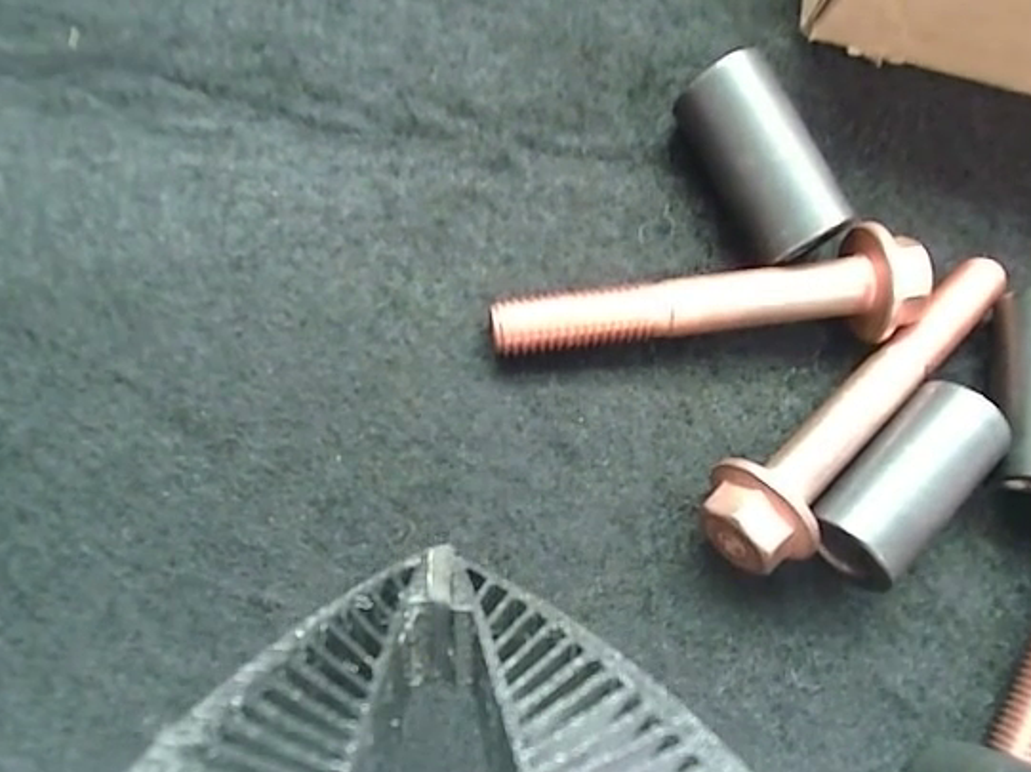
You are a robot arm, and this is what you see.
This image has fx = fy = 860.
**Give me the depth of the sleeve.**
around 5.8 in

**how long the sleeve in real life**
around 1.4 in

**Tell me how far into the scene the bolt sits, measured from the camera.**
around 5.8 in

